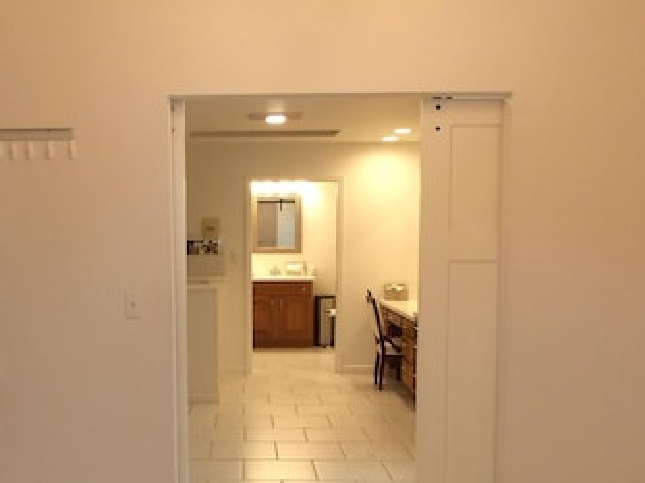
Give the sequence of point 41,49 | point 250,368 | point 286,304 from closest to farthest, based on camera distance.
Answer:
point 41,49 < point 250,368 < point 286,304

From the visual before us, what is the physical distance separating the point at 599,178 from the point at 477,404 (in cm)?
108

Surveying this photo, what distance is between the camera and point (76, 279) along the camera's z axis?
109 inches

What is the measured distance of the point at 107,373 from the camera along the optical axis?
279 centimetres

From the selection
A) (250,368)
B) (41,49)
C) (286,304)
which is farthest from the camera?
(286,304)

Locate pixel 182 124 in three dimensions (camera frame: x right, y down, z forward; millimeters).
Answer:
(-625, -515, 3010)

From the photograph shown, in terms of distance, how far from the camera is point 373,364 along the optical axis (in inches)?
297

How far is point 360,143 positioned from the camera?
7397 millimetres

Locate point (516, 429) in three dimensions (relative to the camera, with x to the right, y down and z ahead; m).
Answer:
(0.82, 0.81, 3.03)

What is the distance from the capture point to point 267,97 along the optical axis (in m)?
2.98

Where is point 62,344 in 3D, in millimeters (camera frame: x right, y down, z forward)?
(-1111, 440, 2766)

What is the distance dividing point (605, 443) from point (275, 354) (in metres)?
5.94

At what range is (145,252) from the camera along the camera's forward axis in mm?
2831

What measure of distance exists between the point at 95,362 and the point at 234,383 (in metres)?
4.16

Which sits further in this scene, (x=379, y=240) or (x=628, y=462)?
(x=379, y=240)

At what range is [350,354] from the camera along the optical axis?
7.56 meters

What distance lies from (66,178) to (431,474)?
2.07 metres

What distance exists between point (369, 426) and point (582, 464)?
251 centimetres

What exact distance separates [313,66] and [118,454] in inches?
72.9

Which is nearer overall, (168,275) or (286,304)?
(168,275)

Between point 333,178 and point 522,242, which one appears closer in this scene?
point 522,242

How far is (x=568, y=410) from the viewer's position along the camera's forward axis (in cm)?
305

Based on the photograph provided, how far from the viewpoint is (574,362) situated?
3064 millimetres
